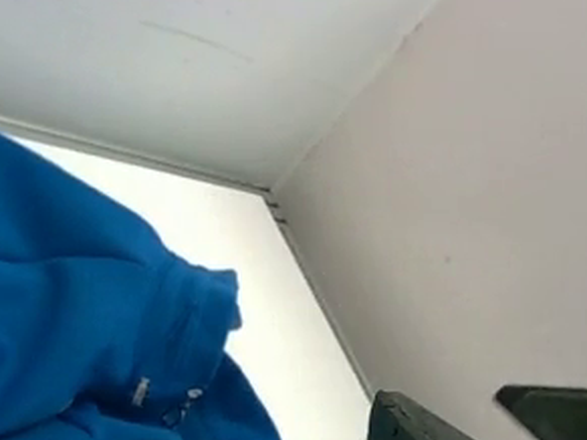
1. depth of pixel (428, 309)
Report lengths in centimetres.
99.7
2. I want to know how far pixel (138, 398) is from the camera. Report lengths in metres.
0.600
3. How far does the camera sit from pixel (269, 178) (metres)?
1.151
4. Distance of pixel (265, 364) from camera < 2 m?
yes
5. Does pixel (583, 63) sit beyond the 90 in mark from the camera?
no
